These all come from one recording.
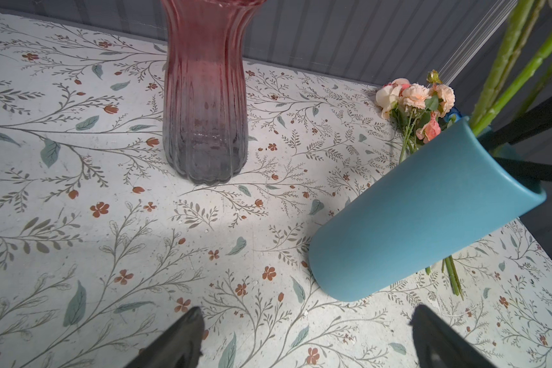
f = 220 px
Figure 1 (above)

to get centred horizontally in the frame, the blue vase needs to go left.
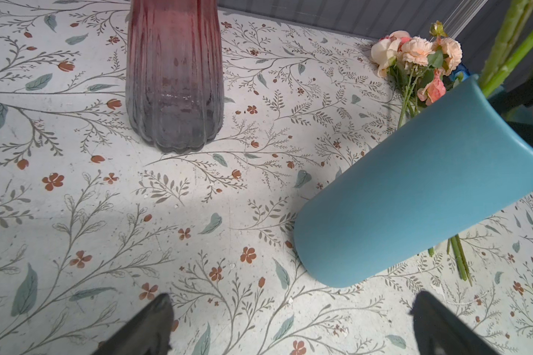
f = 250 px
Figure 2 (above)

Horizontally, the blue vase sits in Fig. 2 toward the right.
